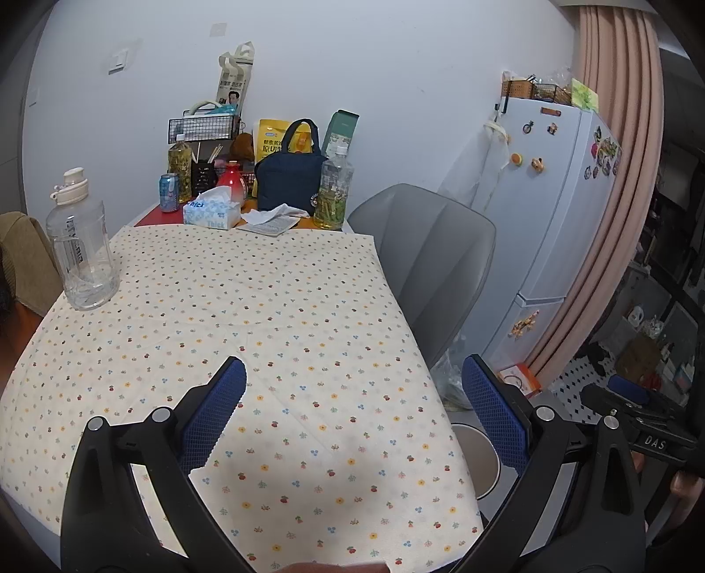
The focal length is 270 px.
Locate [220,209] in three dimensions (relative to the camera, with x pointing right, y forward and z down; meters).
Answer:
(-0.324, 0.593, -0.180)

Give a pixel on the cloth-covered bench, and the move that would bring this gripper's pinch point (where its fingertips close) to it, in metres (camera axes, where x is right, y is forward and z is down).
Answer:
(247, 308), offset (-0.166, 0.278, 0.007)

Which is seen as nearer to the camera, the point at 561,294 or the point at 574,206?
the point at 574,206

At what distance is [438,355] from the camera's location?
67.6 cm

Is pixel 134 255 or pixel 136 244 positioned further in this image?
pixel 136 244

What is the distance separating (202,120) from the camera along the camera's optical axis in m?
0.715

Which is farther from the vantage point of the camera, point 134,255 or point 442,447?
point 134,255

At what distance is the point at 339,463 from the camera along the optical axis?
23.4 centimetres

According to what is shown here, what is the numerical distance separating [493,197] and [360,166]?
2.104ft

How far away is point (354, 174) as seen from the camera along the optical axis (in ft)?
3.608

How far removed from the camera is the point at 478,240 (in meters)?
0.647

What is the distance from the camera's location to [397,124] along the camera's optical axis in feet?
3.308

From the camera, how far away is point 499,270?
1.118m

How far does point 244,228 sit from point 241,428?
0.516m

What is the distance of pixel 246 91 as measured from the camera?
31.28 inches

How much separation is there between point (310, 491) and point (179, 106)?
4.068ft

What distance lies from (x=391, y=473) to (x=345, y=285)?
13.97 inches

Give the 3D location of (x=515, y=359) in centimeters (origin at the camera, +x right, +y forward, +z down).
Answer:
(91.5, 127.7, 43.1)
